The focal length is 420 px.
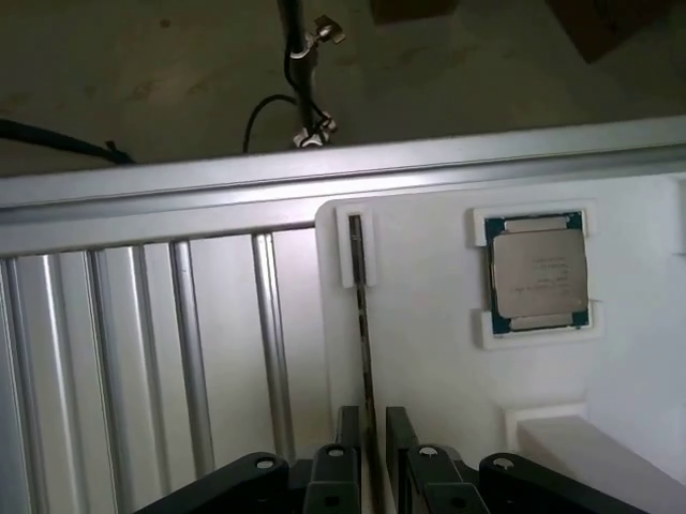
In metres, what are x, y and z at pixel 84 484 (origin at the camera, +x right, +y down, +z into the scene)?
(-0.126, 0.109, 0.204)

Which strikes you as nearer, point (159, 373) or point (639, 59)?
point (159, 373)

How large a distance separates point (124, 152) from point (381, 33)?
706 mm

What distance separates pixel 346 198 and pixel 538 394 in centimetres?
13.2

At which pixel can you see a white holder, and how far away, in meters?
(429, 353), 0.199 meters

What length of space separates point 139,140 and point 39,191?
3.087 ft

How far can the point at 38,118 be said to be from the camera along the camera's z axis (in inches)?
40.36

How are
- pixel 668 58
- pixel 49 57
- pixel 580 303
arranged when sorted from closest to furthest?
pixel 580 303 < pixel 49 57 < pixel 668 58

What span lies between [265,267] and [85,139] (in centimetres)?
105.9

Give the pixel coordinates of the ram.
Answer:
(363, 321)

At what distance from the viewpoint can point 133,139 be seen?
1030mm

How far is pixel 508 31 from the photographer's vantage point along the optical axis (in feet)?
3.541

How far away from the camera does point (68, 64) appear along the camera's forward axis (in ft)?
3.378

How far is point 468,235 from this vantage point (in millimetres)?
197

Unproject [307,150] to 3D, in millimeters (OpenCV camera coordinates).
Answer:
(-17, -54, 204)

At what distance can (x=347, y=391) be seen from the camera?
200mm

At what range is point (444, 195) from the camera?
199mm

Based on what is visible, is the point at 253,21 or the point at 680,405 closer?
the point at 680,405

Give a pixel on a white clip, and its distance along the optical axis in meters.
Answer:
(368,248), 0.175 meters

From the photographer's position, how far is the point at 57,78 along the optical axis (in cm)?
102.8

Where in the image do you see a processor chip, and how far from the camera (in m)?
[536,273], 0.188 m
